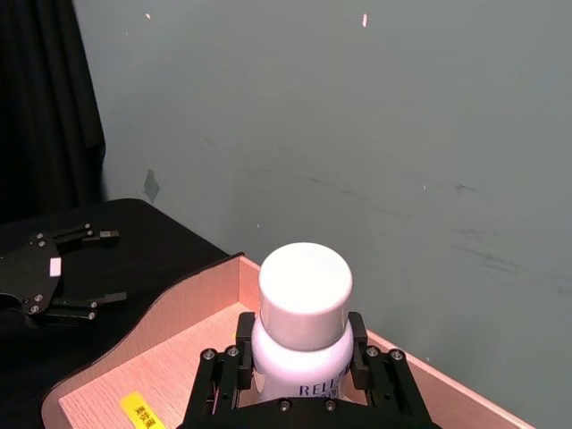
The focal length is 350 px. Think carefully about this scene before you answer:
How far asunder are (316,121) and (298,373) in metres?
0.347

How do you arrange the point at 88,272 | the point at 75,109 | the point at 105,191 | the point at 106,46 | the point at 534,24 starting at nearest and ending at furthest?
the point at 534,24 < the point at 88,272 < the point at 106,46 < the point at 75,109 < the point at 105,191

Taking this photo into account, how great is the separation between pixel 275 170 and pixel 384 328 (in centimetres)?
25.3

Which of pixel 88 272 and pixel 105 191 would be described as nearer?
pixel 88 272

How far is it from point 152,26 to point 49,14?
1.096 ft

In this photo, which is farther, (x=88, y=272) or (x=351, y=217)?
(x=88, y=272)

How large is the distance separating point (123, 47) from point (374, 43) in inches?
22.08

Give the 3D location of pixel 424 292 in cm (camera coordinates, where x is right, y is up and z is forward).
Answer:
(15.6, -8.6, 38.6)

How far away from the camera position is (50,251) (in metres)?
0.320

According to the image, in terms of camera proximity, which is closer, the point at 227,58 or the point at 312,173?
the point at 312,173

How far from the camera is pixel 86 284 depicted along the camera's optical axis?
50.9 centimetres

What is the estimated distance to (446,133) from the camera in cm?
32.9

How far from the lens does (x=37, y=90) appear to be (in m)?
0.779

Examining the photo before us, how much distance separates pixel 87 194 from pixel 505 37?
925 mm

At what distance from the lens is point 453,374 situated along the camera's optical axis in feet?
1.271

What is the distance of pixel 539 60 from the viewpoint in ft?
0.881

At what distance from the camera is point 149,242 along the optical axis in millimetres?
640

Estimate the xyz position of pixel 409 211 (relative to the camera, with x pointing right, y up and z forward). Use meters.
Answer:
(0.134, 0.004, 0.374)

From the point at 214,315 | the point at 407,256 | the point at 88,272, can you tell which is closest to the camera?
the point at 214,315

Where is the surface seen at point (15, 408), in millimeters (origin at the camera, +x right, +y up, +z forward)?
(-254, -184, 331)

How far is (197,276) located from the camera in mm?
316

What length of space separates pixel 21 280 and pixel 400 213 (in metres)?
0.363

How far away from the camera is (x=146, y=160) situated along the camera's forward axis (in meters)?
0.759
